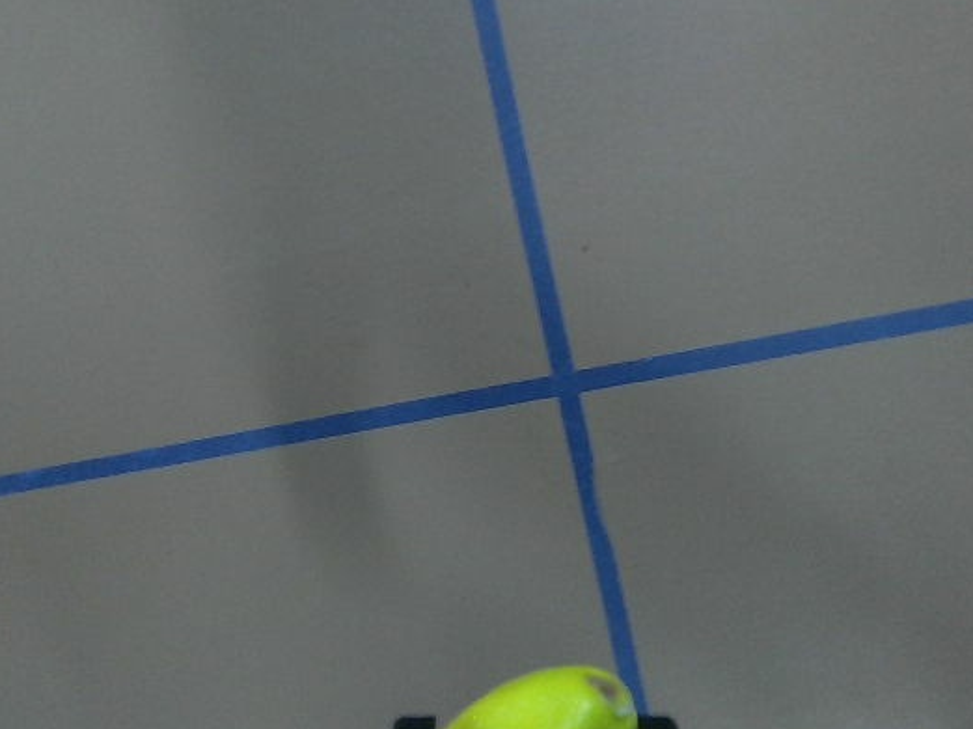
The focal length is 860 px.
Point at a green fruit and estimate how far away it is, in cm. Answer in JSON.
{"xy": [556, 707], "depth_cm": 14.1}
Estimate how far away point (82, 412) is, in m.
0.42
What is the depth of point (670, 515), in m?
0.38
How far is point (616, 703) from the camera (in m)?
0.15
